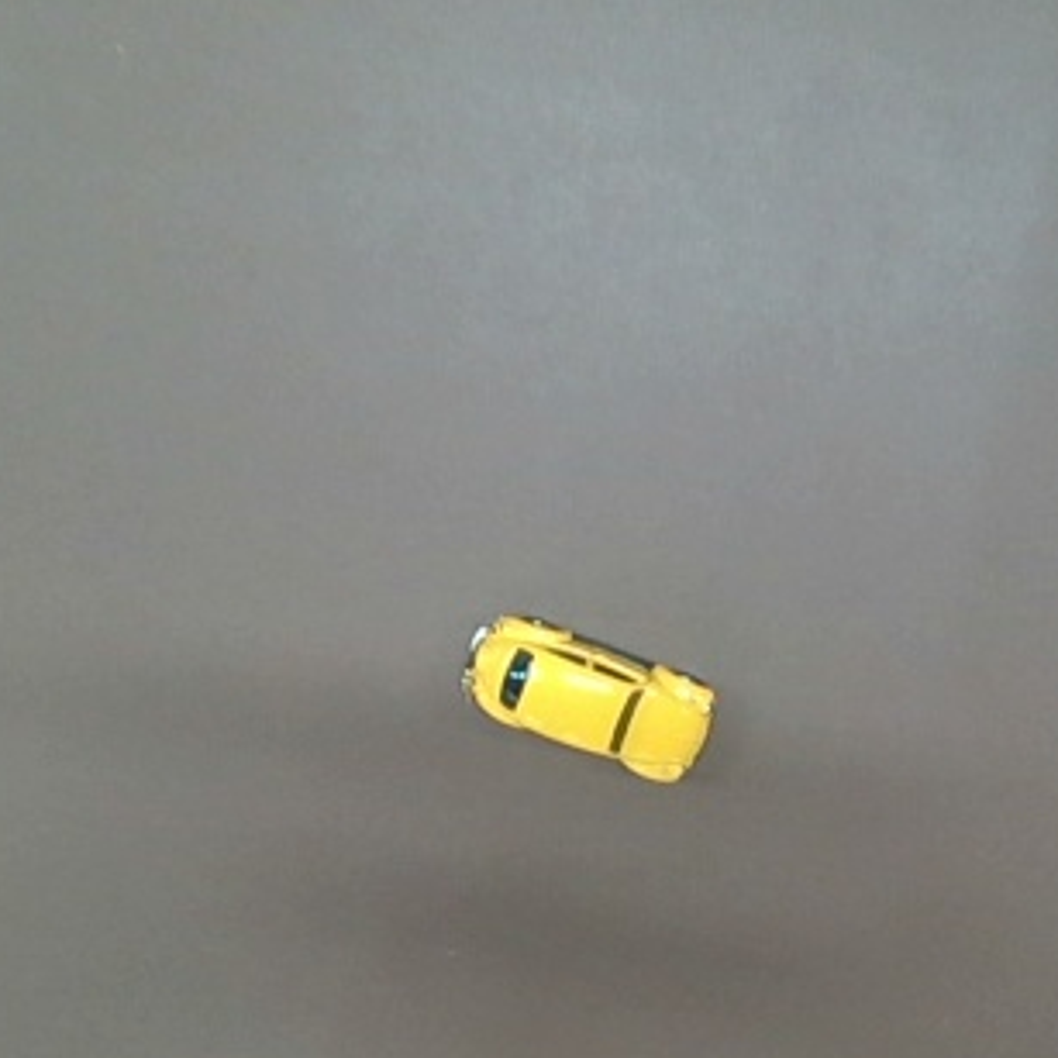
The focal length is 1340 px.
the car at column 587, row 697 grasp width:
5cm.
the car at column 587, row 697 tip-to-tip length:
11cm.
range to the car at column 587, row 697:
56cm.
